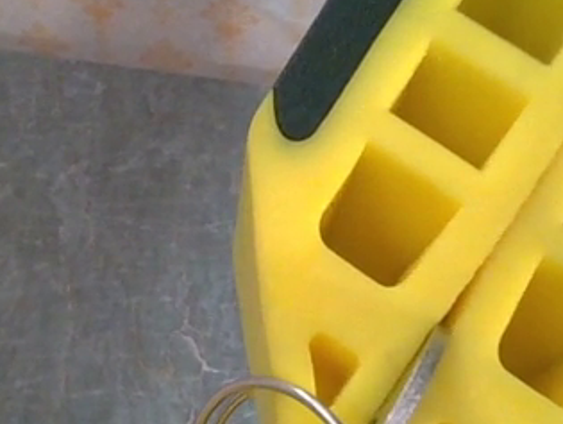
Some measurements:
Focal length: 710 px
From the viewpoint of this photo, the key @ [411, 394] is 6.1 cm away.
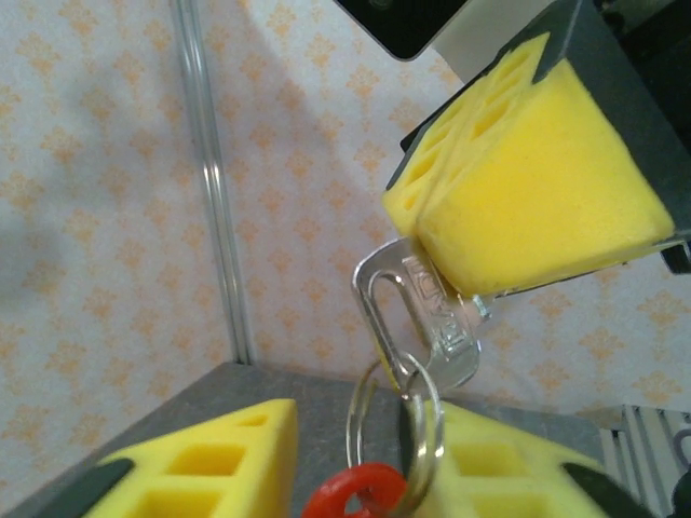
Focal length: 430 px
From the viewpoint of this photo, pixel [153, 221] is 76.3 cm away.
